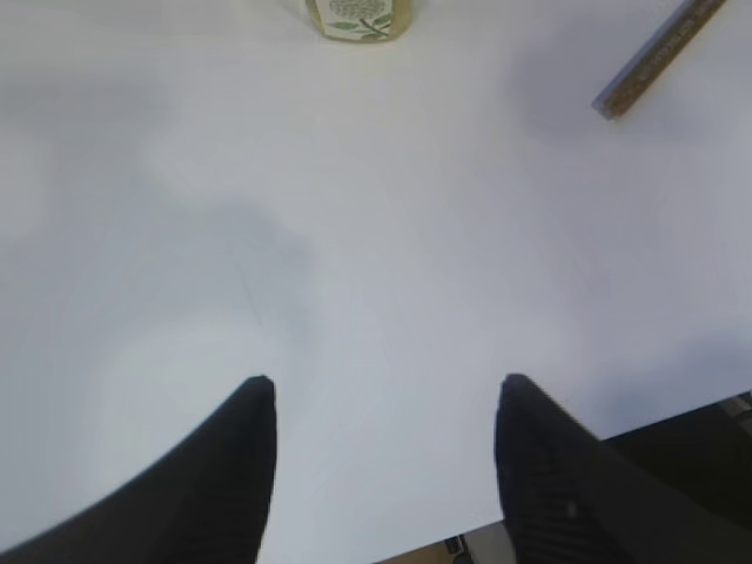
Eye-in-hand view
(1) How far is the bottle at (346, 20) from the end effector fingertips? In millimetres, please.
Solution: 243 millimetres
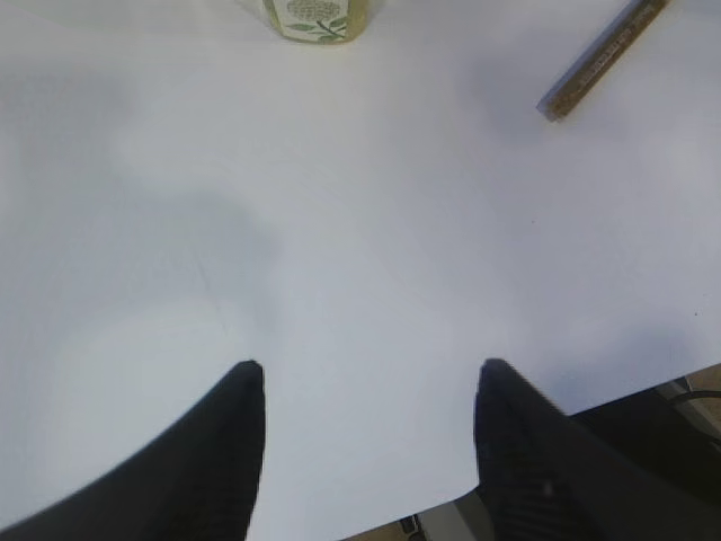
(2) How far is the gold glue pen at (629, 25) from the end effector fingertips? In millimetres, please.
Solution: 314 millimetres
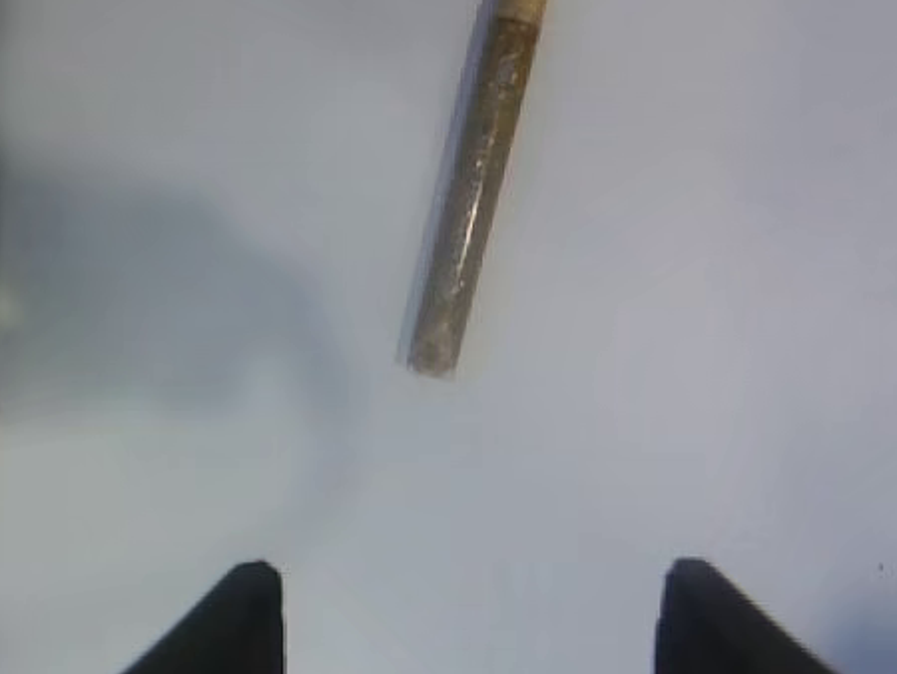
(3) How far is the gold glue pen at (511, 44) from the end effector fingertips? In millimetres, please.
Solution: 186 millimetres
